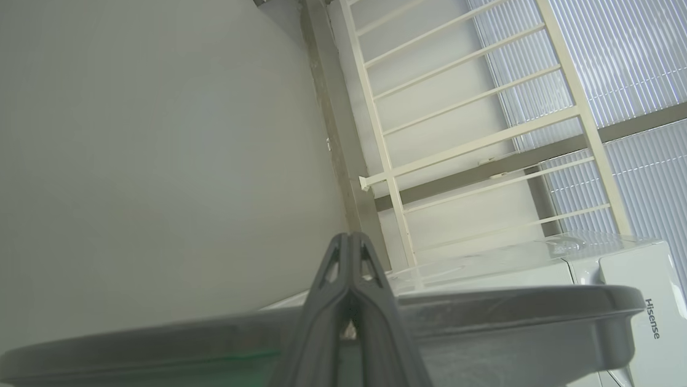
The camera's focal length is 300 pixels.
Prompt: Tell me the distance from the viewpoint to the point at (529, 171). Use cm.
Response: 109.1 centimeters

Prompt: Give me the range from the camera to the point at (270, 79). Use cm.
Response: 108.0 centimeters

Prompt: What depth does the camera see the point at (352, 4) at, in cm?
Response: 128.6 centimeters

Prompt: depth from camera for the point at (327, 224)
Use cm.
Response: 114.2 centimeters

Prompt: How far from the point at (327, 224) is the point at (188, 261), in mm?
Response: 569 millimeters

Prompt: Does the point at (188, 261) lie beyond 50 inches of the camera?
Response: No

